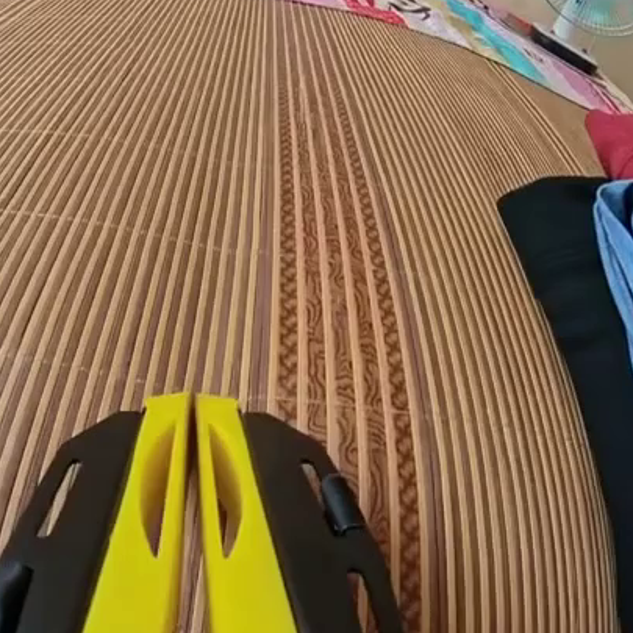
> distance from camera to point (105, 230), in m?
0.212 m.
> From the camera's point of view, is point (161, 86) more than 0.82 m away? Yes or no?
No.
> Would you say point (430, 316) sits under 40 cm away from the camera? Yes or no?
Yes.
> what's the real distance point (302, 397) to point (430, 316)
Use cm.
9.6 cm.
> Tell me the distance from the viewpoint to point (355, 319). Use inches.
8.8 in.
